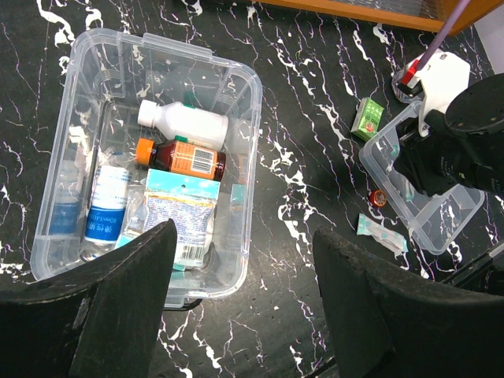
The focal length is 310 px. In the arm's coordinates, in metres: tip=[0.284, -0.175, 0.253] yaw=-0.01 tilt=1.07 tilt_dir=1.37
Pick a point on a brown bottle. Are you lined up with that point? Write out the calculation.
Brown bottle: at (176, 157)
Going straight down, the gripper lands at: (184, 236)
Offset right in the image ≈ -0.013 m
Offset up in the image ≈ 0.086 m
Image right, in the arm's axes = (cos(yaw), sin(yaw)) = (cos(-0.01), sin(-0.01)) = (1.000, -0.010)
Image up, in the arm's axes = (-sin(yaw), cos(yaw)) = (0.010, 1.000)
Move = offset right × image right + offset up × image up = -0.013 × (1.000, -0.010) + 0.086 × (0.010, 1.000) = (-0.012, 0.086) m
Target = tip + move = (0.284, -0.175) + (-0.012, 0.086) = (0.272, -0.089) m
Length of the move = √((-0.012)² + 0.086²) = 0.087 m
Lined up (within 0.02 m)? 0.087 ≥ 0.02, so no
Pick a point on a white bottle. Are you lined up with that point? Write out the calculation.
White bottle: at (201, 127)
Going straight down, the gripper lands at: (184, 236)
Offset right in the image ≈ 0.015 m
Offset up in the image ≈ 0.122 m
Image right, in the arm's axes = (cos(yaw), sin(yaw)) = (cos(-0.01), sin(-0.01)) = (1.000, -0.010)
Image up, in the arm's axes = (-sin(yaw), cos(yaw)) = (0.010, 1.000)
Move = offset right × image right + offset up × image up = 0.015 × (1.000, -0.010) + 0.122 × (0.010, 1.000) = (0.016, 0.122) m
Target = tip + move = (0.284, -0.175) + (0.016, 0.122) = (0.300, -0.053) m
Length of the move = √(0.016² + 0.122²) = 0.123 m
Lined up (within 0.02 m)? 0.123 ≥ 0.02, so no
